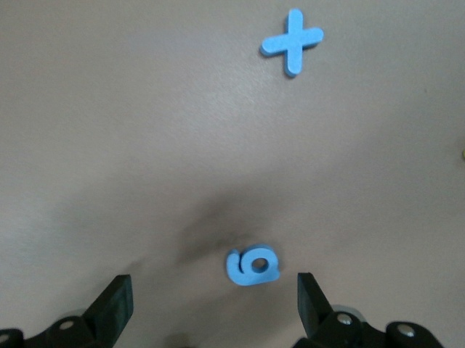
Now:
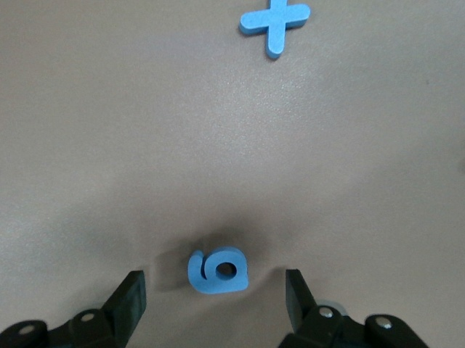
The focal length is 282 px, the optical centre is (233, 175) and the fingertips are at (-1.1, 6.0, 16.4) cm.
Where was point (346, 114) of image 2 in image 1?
[355, 123]
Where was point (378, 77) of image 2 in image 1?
[382, 89]
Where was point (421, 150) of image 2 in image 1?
[421, 150]
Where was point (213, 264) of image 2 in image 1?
[248, 261]
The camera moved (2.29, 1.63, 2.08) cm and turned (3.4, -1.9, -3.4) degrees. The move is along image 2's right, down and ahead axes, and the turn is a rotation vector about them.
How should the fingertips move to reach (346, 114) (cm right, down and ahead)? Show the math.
In image 1: (355, 123)
Lens distortion: small
Corrected for the turn = (355, 123) rotated by (-3.4, 1.9, 3.4) degrees = (368, 147)
Shift in y = 147 − 114 = 33 px
Pixels from centre = 147 − 175 = -28 px
Depth = (focal length × move down − pixels from centre × move ahead) ÷ shift = (282 × 1.63 − (-28) × 2.08) ÷ 33 = (459.66 − (-58.24)) ÷ 33 = 517.9 ÷ 33 = 15.7 cm
Right of the camera = (x − centre x) × depth ÷ focal length = (346 − 233) × 15.7 ÷ 282 = 6.3 cm
Down from the camera = (y − centre y) × depth ÷ focal length = (114 − 175) × 15.7 ÷ 282 = -3.4 cm
From the fingertips = (right, down, depth) − fingertips = (6.3, -3.4, 15.7) − (-1.1, 6.0, 16.4) = (7.4, -9.4, -0.7) cm
Between the fingers? no
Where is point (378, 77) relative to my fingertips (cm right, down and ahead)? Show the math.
In image 1: (382, 89)
Lens distortion: small
Corrected for the turn = (382, 89) rotated by (-3.4, 1.9, 3.4) degrees = (396, 115)
Shift in y = 115 − 77 = 38 px
Pixels from centre = 115 − 175 = -60 px
Depth = (focal length × move down − pixels from centre × move ahead) ÷ shift = (282 × 1.63 − (-60) × 2.08) ÷ 38 = (459.66 − (-124.8)) ÷ 38 = 584.46 ÷ 38 = 15.4 cm
Right of the camera = (x − centre x) × depth ÷ focal length = (378 − 233) × 15.4 ÷ 282 = 7.9 cm
Down from the camera = (y − centre y) × depth ÷ focal length = (77 − 175) × 15.4 ÷ 282 = -5.4 cm
From the fingertips = (right, down, depth) − fingertips = (7.9, -5.4, 15.4) − (-1.1, 6.0, 16.4) = (9.0, -11.4, -1.0) cm
Between the fingers? no
